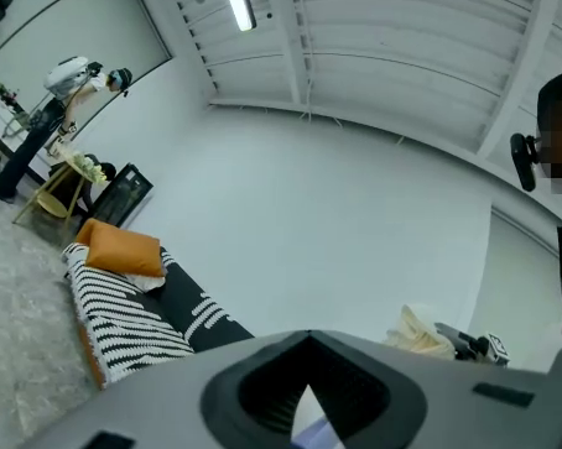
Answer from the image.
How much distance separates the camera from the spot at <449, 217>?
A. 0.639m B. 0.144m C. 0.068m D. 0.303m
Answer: A.
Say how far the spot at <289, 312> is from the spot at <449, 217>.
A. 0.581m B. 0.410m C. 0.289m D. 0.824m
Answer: D.
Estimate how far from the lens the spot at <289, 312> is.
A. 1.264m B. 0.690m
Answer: B.
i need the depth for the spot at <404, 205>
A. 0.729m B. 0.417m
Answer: A.
